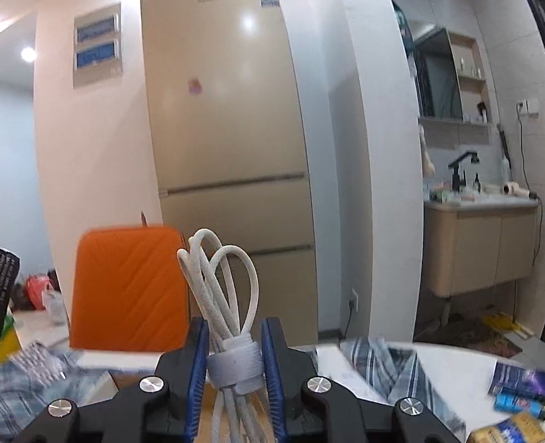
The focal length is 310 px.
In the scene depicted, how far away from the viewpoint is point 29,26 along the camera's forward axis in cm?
138.0

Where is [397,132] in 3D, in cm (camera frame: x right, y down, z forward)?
(49.7, -35.3, 110.3)

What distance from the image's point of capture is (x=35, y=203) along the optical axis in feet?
8.666

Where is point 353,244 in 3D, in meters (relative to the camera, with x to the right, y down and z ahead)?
(0.384, 0.105, 1.417)

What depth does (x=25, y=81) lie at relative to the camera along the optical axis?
224.3 centimetres

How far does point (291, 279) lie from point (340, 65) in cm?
95.2

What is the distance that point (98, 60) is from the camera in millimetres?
1350

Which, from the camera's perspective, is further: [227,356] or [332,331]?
[332,331]

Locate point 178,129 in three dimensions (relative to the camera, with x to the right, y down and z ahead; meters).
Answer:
(-0.310, -0.318, 0.975)

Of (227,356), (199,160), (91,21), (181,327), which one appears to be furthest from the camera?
(91,21)

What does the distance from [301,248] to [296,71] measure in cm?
97.7

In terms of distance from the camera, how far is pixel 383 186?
44.56 inches

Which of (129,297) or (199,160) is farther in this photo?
(199,160)

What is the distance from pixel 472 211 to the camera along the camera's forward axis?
1143 millimetres

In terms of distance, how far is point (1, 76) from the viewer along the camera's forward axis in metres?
1.907

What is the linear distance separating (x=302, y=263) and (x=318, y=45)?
1.172m

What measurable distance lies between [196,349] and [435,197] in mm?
1344

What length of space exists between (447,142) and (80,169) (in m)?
2.101

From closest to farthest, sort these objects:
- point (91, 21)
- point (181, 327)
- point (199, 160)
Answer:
point (181, 327) < point (199, 160) < point (91, 21)

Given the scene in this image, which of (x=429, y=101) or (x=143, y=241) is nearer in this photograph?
(x=143, y=241)

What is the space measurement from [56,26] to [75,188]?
1114 mm

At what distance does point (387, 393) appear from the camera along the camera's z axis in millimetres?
308

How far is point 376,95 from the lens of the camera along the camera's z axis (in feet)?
3.532
